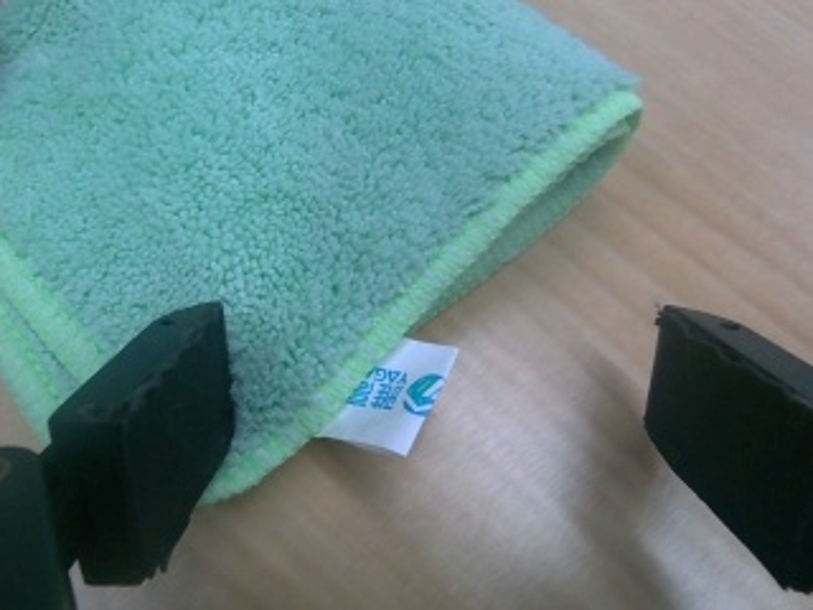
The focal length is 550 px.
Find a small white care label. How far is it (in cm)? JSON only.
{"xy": [377, 425], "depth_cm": 8.9}
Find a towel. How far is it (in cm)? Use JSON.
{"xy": [293, 158], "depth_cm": 9.9}
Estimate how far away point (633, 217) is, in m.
0.126
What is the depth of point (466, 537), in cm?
9.8
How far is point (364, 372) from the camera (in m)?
0.089
